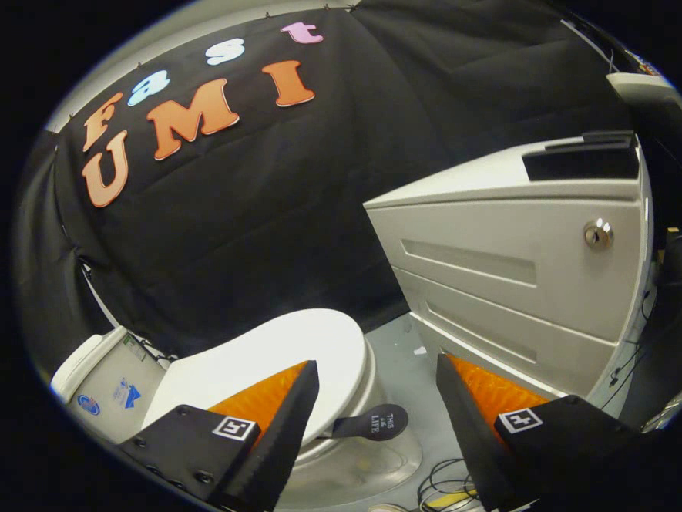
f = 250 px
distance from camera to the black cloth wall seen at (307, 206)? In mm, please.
1074 millimetres
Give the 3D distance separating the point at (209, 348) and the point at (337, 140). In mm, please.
1350 millimetres
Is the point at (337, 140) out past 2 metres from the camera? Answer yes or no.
No
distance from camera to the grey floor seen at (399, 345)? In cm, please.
100.9 centimetres
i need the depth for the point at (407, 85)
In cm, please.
101.4 centimetres
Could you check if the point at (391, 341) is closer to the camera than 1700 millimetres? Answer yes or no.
Yes
